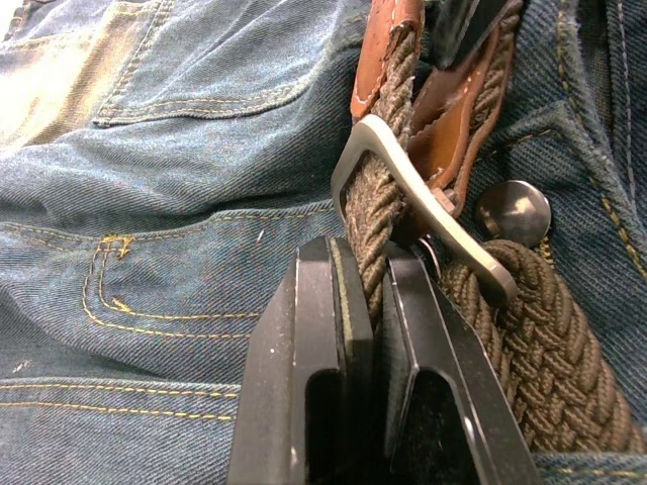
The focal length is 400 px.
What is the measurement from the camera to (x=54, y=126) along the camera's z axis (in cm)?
25.6

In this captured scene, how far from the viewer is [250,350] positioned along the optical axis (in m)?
0.062

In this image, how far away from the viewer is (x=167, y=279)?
0.130m

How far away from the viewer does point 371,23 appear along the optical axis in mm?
91

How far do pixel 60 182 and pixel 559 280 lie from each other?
0.181 m

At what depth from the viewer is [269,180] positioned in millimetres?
126

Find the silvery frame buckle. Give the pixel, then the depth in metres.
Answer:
(404, 197), 0.077 metres

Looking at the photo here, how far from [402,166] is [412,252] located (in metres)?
0.016

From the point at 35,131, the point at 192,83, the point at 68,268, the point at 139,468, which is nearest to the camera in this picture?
the point at 139,468

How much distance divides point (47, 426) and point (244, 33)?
0.185 meters

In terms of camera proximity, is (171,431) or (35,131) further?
(35,131)

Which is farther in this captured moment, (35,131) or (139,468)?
(35,131)

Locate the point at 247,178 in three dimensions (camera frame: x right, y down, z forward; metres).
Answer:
(-0.023, -0.021, 0.129)

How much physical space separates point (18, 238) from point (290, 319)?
0.515 feet

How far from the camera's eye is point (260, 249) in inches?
4.80

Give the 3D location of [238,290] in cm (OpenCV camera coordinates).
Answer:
(-2.4, 1.4, 11.8)

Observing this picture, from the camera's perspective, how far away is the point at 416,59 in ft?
0.271

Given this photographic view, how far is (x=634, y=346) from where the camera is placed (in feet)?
0.277
